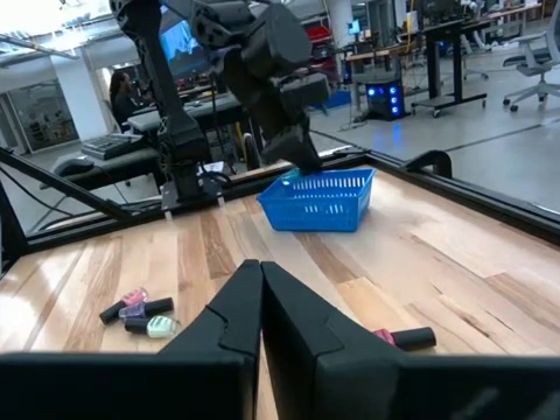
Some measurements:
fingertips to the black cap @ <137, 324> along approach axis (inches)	10
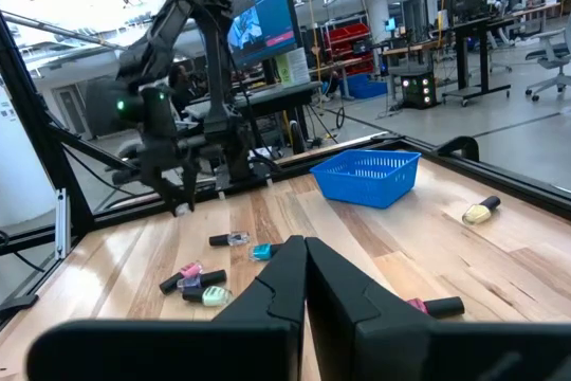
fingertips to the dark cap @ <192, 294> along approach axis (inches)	10
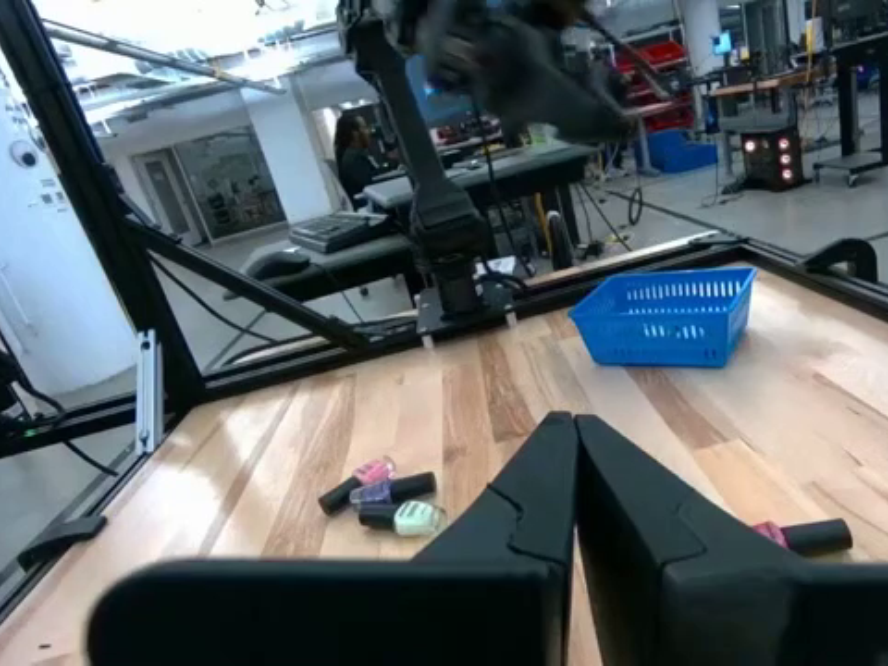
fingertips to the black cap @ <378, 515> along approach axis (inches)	10
